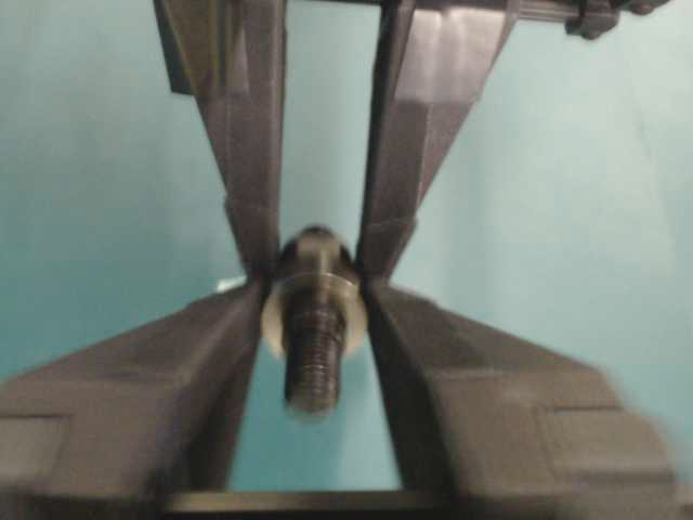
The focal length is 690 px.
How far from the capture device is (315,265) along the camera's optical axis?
0.145m

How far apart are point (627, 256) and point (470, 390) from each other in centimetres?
19.3

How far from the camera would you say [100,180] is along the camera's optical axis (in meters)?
0.229

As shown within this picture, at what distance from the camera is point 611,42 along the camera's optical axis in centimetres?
29.7

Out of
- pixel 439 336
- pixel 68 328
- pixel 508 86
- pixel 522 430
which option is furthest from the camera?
pixel 508 86

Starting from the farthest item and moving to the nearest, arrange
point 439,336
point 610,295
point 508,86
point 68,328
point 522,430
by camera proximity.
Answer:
1. point 508,86
2. point 610,295
3. point 68,328
4. point 439,336
5. point 522,430

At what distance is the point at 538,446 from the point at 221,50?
0.243 ft

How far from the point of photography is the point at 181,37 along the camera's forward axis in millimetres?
106

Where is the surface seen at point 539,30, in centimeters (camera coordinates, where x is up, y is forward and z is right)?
(9.6, 29.3, 8.8)

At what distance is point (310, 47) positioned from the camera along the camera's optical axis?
26.9cm

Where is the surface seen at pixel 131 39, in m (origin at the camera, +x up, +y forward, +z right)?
(0.081, 0.258, -0.076)

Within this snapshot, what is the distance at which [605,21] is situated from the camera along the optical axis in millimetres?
137

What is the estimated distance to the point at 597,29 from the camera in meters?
0.139

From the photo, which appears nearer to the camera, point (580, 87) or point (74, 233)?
point (74, 233)

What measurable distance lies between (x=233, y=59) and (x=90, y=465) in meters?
0.066

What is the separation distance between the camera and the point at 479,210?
9.71 inches

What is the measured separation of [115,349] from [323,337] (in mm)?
50

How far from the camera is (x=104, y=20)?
0.854 feet

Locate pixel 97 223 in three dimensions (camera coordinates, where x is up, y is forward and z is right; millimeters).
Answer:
(10, 222, -76)

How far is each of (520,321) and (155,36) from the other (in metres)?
0.170

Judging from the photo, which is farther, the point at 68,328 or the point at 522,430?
the point at 68,328

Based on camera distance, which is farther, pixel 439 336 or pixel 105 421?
pixel 439 336

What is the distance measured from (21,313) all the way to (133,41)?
0.112 m
